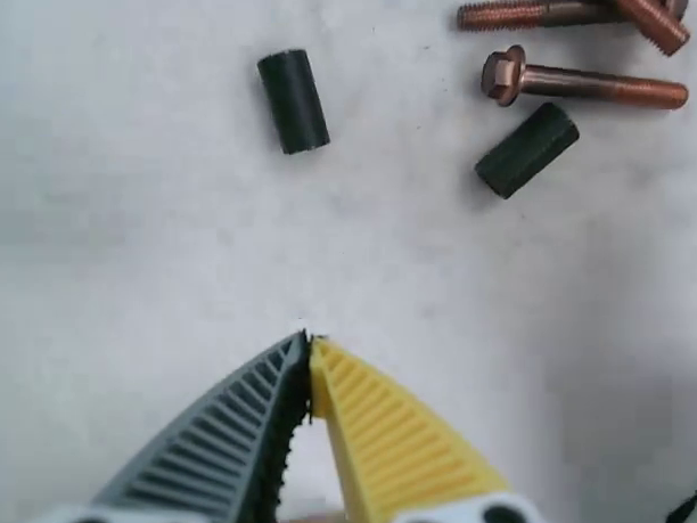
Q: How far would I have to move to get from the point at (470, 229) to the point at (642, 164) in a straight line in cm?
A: roughly 7.1 cm
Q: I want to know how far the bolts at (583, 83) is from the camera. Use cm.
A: roughly 18.8 cm
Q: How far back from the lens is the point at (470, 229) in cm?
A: roughly 20.9 cm
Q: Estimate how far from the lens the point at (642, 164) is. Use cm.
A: roughly 20.4 cm
